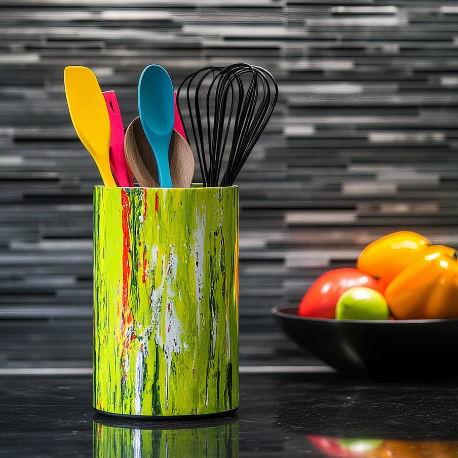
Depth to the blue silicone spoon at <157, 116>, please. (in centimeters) 99.4 cm
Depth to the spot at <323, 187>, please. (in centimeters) 117.2 cm
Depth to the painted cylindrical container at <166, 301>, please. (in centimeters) 95.4 cm
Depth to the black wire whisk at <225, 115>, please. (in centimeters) 117.3 cm
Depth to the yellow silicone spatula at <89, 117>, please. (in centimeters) 98.9 cm
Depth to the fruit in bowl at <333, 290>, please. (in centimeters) 109.0 cm
